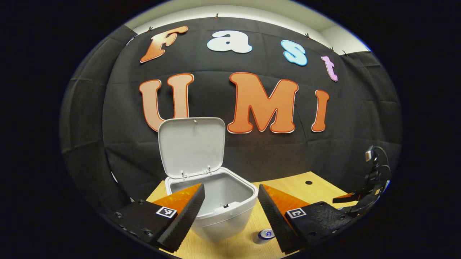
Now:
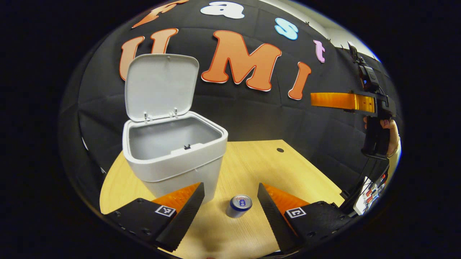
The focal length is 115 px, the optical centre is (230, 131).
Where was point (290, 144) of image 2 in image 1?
[319, 173]
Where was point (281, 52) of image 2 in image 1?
[297, 85]
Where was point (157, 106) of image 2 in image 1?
[192, 165]
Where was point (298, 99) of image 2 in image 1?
[321, 130]
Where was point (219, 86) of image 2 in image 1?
[246, 136]
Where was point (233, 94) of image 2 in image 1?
[259, 142]
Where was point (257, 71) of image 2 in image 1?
[279, 113]
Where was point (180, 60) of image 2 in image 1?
[206, 122]
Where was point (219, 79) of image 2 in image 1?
[245, 129]
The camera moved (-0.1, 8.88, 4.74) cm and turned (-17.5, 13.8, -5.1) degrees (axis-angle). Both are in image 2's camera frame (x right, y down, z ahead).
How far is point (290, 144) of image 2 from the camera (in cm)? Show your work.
Match in image 1: (319, 173)
Lens distortion: too large to triangulate
Estimated depth ≈ 92.3 cm
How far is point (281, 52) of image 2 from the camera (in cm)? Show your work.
Match in image 1: (297, 85)
Lens distortion: too large to triangulate
Estimated depth ≈ 44.9 cm
